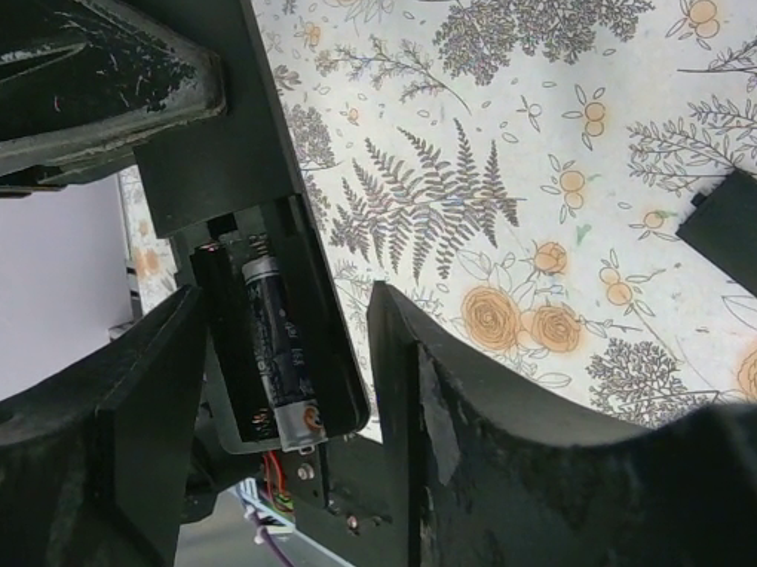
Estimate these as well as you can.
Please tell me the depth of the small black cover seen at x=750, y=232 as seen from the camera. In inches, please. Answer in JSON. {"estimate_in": 10.5}
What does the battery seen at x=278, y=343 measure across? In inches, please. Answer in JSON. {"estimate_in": 0.4}
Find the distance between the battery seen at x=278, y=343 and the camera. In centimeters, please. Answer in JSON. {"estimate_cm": 14.5}
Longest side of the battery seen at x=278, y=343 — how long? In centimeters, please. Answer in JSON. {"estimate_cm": 4.3}
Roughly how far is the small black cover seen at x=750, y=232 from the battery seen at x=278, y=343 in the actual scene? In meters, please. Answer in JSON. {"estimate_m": 0.232}
